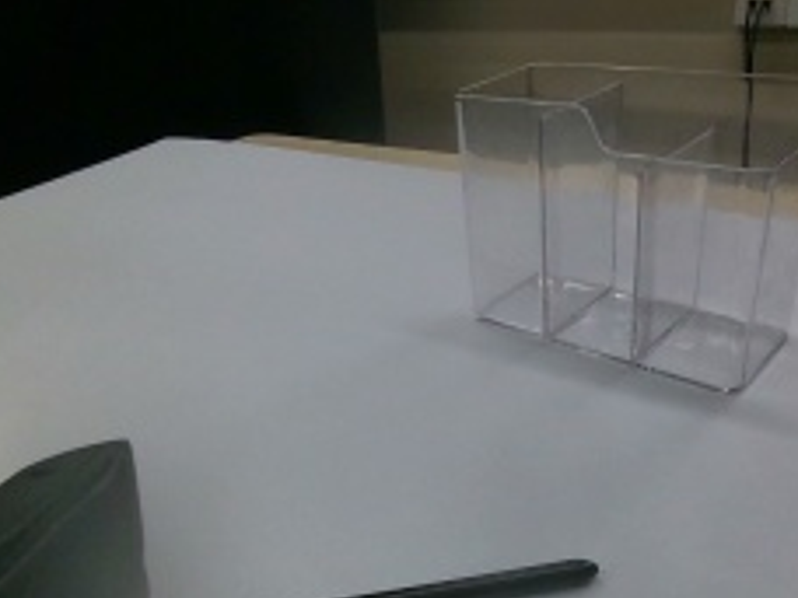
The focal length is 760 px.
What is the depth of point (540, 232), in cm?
30.2
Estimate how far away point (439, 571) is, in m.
0.226
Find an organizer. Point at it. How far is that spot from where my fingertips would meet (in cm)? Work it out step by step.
Where the fingertips would meet: at (499, 459), depth ≈ 11.2 cm
Organizer: at (638, 169), depth ≈ 26.1 cm
Ahead = object depth - fingertip depth = 26.1 - 11.2 = 14.9 cm
Right of the fingertips ≈ 6.0 cm
Down from the fingertips ≈ -9.1 cm
Distance = sqrt(ahead^2 + right^2 + down^2) = sqrt(14.9^2 + 6.0^2 + (-9.1)^2) = 18.5 cm
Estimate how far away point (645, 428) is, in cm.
27.2
